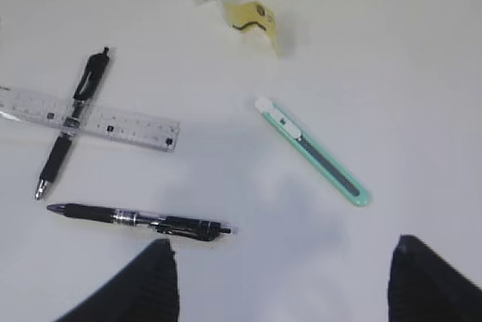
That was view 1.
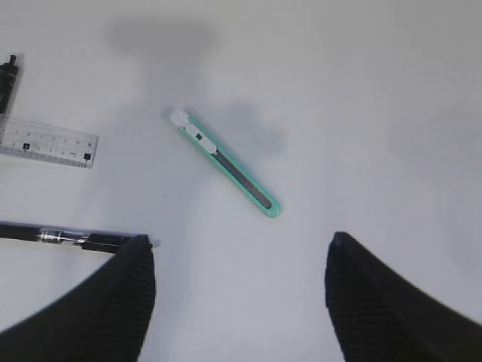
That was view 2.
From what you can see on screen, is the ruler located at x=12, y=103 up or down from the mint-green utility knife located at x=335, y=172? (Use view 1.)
up
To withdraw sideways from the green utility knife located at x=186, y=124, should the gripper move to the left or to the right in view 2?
right
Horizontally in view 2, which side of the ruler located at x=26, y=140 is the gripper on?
right
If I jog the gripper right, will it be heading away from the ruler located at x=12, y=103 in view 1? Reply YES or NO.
YES
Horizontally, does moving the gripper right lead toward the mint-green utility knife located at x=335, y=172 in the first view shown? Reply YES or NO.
YES
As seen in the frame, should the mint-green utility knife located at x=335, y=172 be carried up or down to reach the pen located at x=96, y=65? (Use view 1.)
up
